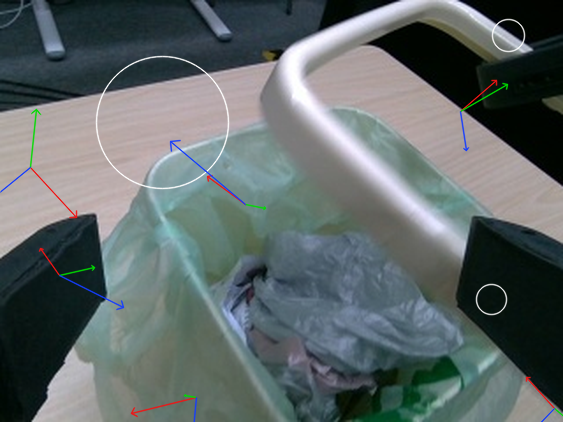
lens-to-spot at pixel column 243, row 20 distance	80.1 inches
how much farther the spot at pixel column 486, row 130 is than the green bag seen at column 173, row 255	15.5 inches
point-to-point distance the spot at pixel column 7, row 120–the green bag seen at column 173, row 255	13.5 inches
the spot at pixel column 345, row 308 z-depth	7.7 inches
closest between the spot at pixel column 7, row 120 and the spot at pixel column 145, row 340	the spot at pixel column 145, row 340
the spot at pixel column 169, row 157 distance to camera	7.4 inches
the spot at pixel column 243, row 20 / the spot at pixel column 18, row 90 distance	47.2 inches
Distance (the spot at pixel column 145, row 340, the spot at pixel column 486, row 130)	21.2 inches
